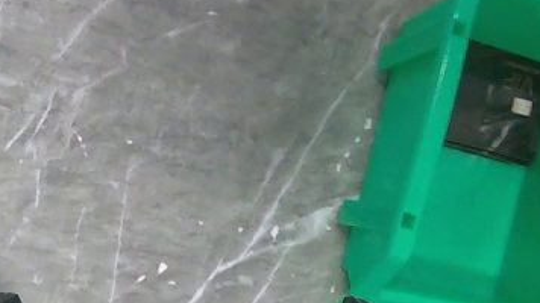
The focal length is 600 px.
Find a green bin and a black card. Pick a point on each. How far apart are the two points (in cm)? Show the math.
Green bin: at (480, 247), depth: about 36.0 cm
Black card: at (502, 96), depth: about 34.4 cm
Difference in the image plane: about 8.9 cm
Depth difference = 36.0 - 34.4 = 1.6 cm
Total distance = sqrt(difference in the image plane^2 + depth difference^2) = sqrt(8.9^2 + 1.6^2) = 9.0 cm
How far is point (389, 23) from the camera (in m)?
0.34
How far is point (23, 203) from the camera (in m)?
0.32
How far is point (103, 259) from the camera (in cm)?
32.9
